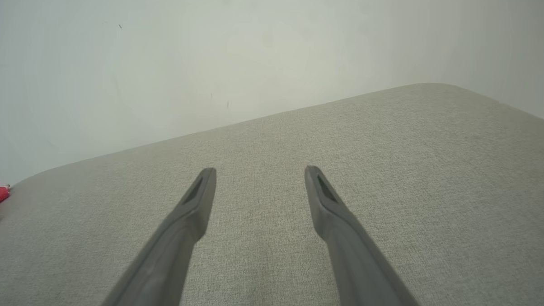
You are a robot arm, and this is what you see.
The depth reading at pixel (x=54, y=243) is 25 cm.
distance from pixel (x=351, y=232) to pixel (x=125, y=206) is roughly 30 cm
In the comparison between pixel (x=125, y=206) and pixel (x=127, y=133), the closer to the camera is pixel (x=125, y=206).
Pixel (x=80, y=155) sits 70 cm from the camera.
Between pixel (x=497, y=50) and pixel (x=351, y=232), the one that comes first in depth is pixel (x=351, y=232).
